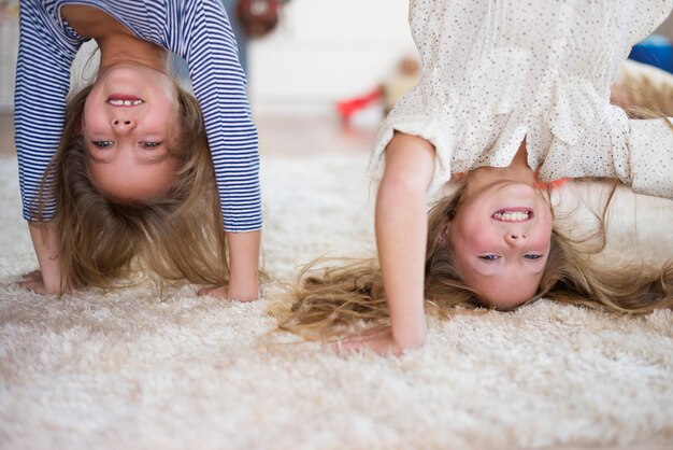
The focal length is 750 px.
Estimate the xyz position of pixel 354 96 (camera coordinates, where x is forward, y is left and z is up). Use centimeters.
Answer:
(499, -12, 85)

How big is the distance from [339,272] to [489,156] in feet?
1.14

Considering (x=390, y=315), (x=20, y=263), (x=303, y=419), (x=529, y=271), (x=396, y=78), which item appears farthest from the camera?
(x=396, y=78)

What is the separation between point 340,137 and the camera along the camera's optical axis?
150 inches

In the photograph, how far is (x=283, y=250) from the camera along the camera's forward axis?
5.15ft

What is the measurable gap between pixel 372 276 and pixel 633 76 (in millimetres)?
1149

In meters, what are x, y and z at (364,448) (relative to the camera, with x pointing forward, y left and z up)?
(0.71, -0.03, -0.21)

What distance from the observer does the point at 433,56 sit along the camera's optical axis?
114cm

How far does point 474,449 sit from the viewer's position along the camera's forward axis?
72cm

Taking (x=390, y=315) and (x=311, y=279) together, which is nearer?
(x=390, y=315)

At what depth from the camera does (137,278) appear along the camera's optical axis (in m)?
1.40

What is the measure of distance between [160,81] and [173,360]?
539 mm

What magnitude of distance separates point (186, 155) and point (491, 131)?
0.51m

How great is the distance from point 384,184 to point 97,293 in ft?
1.94

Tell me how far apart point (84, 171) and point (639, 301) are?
954mm

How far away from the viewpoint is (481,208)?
113 centimetres

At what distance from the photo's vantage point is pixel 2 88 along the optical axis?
3854 millimetres

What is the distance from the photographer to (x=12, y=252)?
1520mm

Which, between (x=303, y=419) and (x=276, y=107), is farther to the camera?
(x=276, y=107)

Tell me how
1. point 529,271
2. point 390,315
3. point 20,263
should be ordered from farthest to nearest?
point 20,263
point 529,271
point 390,315

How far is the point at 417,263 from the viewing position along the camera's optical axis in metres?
0.93

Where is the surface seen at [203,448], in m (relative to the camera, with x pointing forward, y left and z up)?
(0.71, 0.13, -0.21)

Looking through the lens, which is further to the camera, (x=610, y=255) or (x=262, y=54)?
(x=262, y=54)
